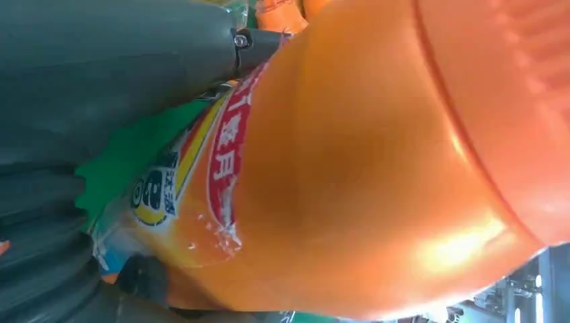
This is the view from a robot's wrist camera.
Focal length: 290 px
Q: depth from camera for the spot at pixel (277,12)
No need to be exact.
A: 34 cm.
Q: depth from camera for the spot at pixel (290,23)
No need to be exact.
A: 34 cm.
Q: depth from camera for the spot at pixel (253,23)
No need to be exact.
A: 34 cm.
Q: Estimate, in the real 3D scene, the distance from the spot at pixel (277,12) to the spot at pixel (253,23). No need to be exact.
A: 3 cm.
